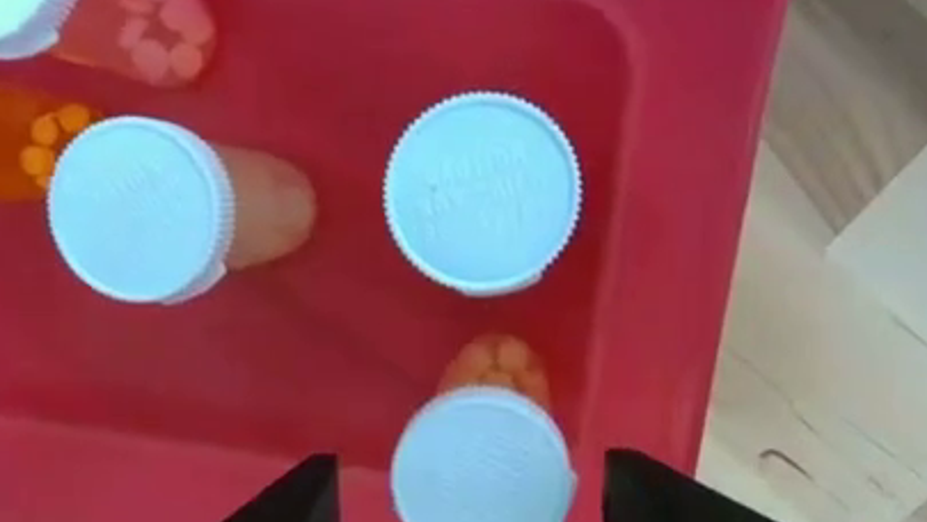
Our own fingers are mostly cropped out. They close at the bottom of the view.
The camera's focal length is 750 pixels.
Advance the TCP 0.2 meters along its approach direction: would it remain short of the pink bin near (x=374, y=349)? No
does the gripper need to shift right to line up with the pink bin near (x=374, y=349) No
